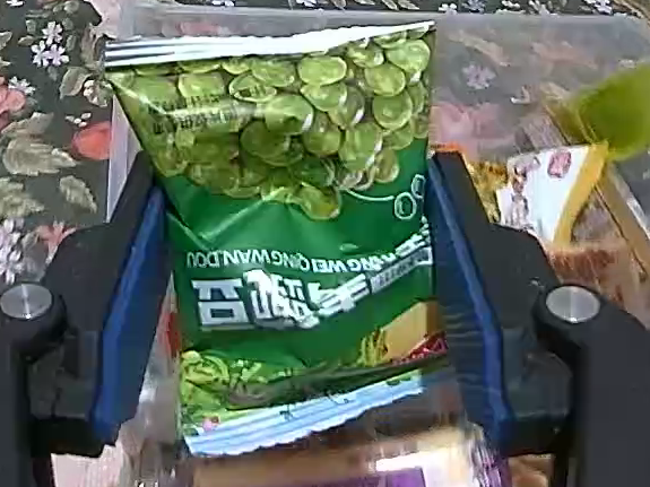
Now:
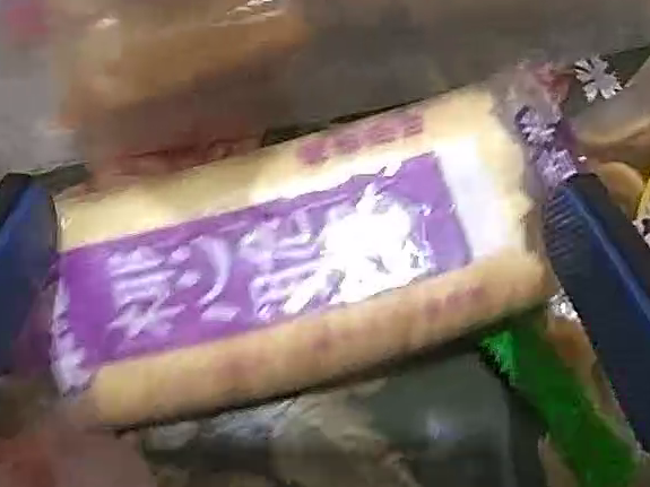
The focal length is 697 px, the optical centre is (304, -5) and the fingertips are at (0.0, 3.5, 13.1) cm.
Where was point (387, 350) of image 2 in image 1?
out of view
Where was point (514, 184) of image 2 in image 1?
[466, 485]
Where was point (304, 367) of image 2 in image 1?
out of view
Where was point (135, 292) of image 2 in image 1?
out of view
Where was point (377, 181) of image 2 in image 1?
[386, 477]
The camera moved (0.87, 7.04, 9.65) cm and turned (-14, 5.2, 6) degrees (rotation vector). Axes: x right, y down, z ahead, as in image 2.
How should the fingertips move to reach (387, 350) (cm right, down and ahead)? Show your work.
In image 1: out of view, so can't triangulate
Depth ≈ 11.3 cm
Right of the camera ≈ 1.5 cm
Down from the camera ≈ 6.4 cm
From the fingertips = (right, down, depth) - fingertips = (1.5, 6.4, 11.3) - (0.0, 3.5, 13.1) = (1.5, 2.9, -1.8) cm
Between the fingers? no
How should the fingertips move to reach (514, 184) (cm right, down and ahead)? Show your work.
In image 1: (466, 485)
Lens distortion: too large to triangulate
Depth ≈ 11.7 cm
Right of the camera ≈ 3.8 cm
Down from the camera ≈ 3.4 cm
From the fingertips = (right, down, depth) - fingertips = (3.8, 3.4, 11.7) - (0.0, 3.5, 13.1) = (3.8, -0.1, -1.4) cm
Between the fingers? maybe
